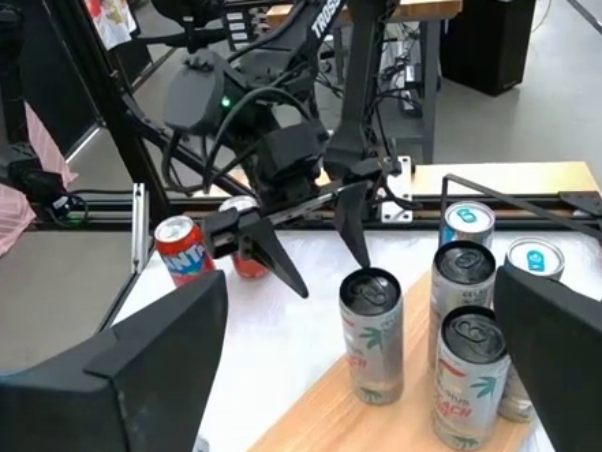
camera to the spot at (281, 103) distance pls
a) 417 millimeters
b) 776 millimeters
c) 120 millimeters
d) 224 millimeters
a) 417 millimeters
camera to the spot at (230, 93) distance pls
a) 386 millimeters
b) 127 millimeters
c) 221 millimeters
a) 386 millimeters
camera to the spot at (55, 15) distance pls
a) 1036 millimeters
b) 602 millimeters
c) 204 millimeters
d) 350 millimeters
b) 602 millimeters
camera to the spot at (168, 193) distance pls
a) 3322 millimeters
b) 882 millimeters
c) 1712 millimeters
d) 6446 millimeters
b) 882 millimeters
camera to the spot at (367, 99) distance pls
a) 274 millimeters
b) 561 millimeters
b) 561 millimeters
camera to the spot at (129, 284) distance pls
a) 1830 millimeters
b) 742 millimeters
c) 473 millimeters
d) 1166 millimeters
b) 742 millimeters
